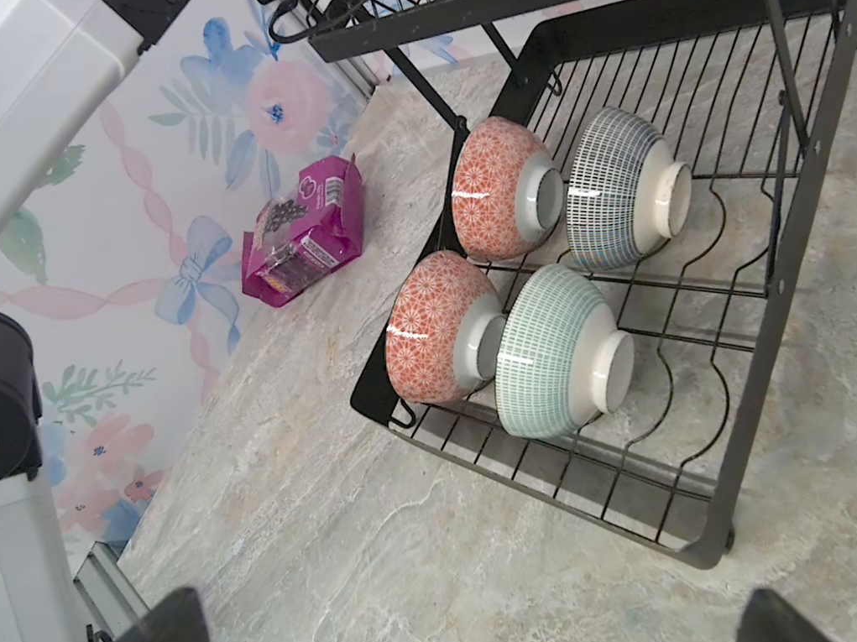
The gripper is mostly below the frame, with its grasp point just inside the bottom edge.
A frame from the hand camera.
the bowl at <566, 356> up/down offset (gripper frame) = 9.1 centimetres down
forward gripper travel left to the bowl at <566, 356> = 22.6 centimetres
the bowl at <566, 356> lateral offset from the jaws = 5.0 centimetres to the right
